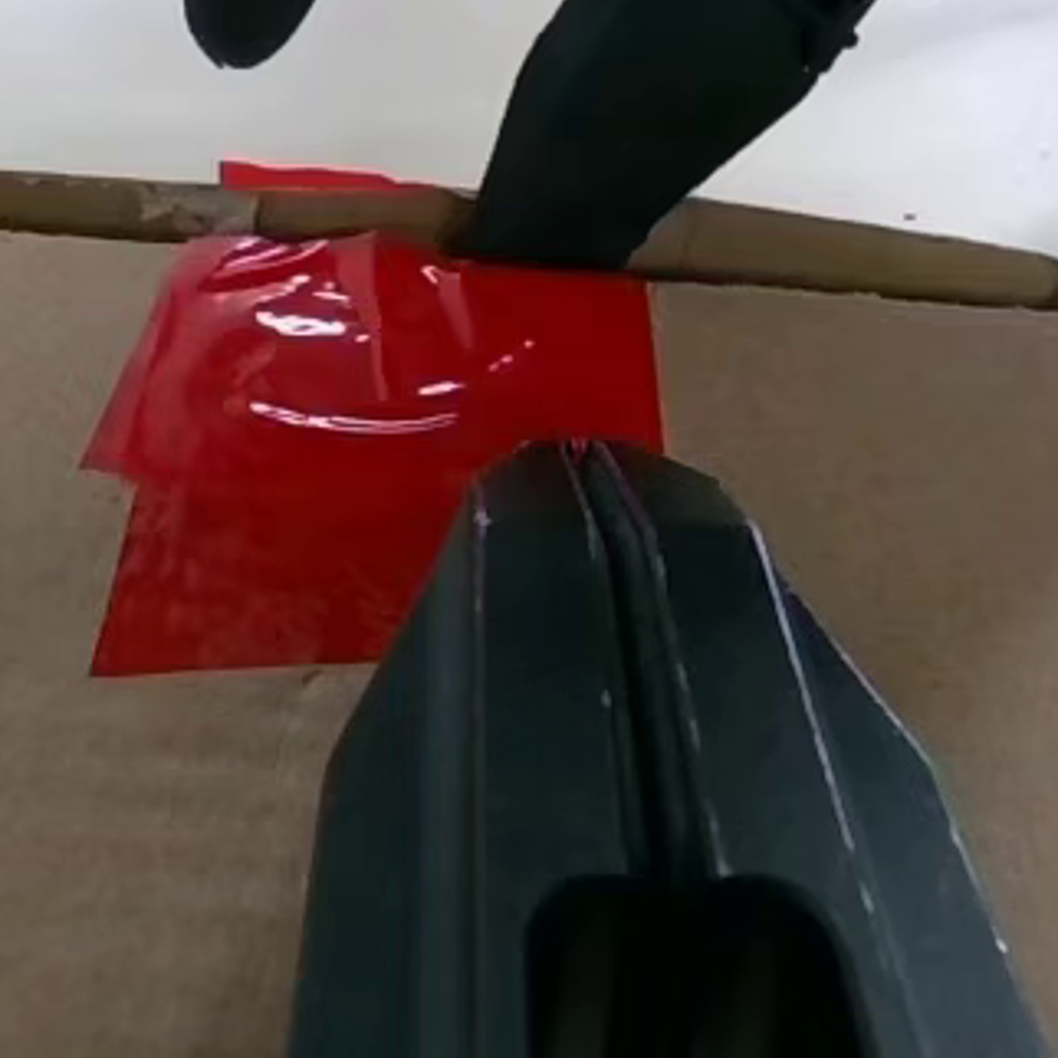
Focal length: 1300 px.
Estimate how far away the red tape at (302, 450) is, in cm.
11.0
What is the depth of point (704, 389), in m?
0.115
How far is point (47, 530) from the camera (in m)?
0.102
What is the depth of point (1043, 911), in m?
0.085
